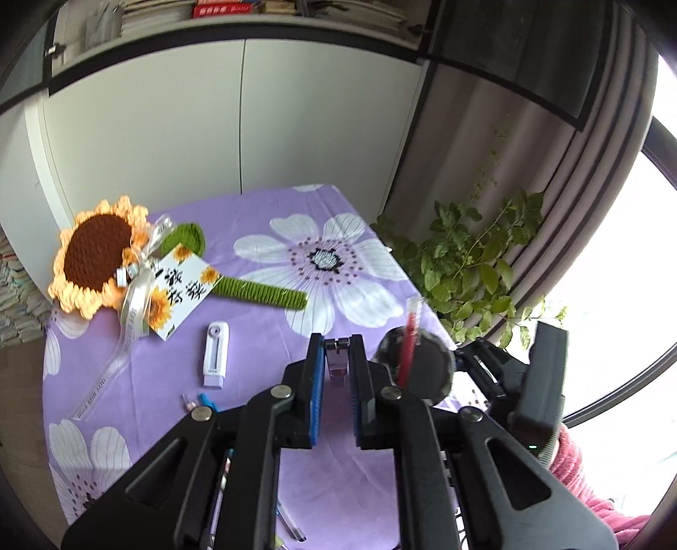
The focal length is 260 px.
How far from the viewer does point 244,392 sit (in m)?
0.24

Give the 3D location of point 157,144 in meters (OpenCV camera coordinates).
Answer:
(-0.436, -0.316, 0.448)

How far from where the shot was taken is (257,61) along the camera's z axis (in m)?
0.42

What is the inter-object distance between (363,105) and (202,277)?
0.65m

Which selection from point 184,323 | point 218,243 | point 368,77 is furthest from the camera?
point 368,77

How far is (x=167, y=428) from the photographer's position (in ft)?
0.63

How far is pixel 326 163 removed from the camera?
743 millimetres

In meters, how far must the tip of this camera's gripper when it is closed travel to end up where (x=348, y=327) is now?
0.19

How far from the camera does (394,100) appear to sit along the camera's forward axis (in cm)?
65.4

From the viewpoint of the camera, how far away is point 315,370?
93 millimetres

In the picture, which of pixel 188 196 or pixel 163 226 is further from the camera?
pixel 188 196

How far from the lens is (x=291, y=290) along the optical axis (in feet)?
1.04

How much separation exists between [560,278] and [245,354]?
28.71 inches

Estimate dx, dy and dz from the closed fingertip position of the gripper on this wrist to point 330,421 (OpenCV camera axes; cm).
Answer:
(-1.0, 11.6, 10.9)

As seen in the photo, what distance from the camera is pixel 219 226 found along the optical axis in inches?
15.71

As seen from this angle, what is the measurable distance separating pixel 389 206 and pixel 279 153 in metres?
0.56

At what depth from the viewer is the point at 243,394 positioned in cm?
24.1

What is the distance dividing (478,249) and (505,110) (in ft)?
1.35

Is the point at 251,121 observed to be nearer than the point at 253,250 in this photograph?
No

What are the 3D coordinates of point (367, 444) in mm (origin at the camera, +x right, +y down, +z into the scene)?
(9, 52, 68)

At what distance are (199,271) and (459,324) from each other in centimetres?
61.4

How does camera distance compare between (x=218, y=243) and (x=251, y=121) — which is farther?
(x=251, y=121)

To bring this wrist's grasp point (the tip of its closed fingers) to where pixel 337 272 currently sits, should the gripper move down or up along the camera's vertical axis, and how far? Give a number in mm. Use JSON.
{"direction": "up", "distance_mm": 41}

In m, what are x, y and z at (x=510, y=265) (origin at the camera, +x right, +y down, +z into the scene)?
(0.504, -0.031, 0.647)

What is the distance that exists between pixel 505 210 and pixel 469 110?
32.2 centimetres

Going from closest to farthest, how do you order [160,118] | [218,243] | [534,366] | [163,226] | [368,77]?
[534,366] < [163,226] < [218,243] < [160,118] < [368,77]

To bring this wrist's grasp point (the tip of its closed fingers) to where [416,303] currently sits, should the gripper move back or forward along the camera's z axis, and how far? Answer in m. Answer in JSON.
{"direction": "forward", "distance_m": 0.065}
